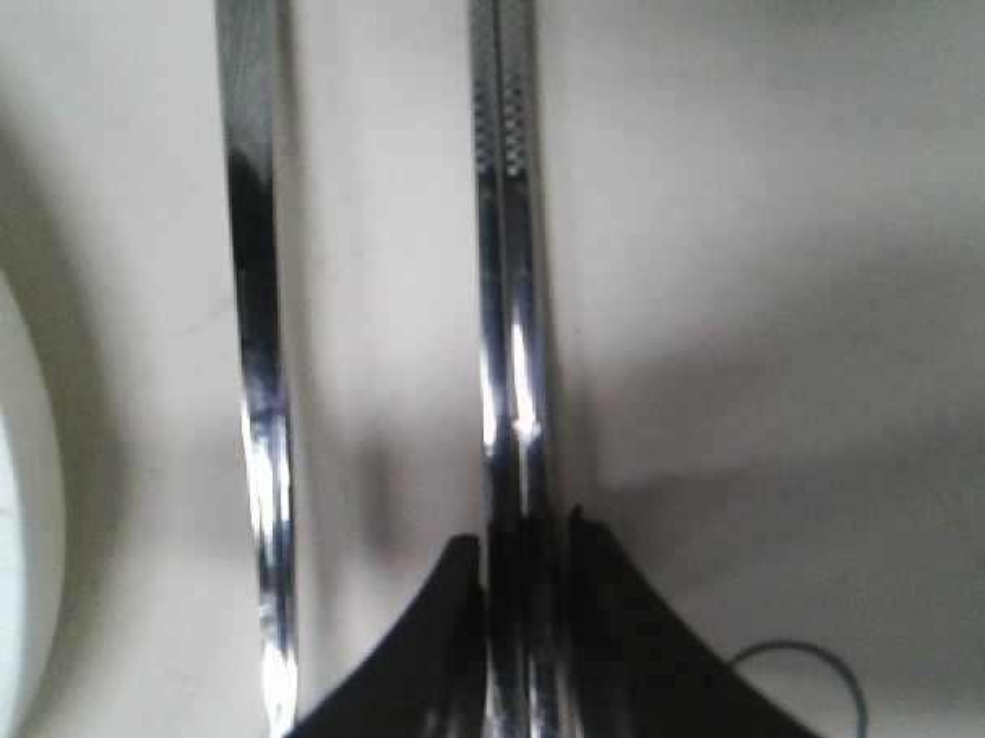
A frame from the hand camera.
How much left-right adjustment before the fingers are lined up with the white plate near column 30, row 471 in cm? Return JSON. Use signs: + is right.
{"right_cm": -7.7}

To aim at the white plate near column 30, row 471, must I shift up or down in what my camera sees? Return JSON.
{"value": "up"}

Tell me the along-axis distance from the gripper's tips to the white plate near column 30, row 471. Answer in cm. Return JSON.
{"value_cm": 1.1}

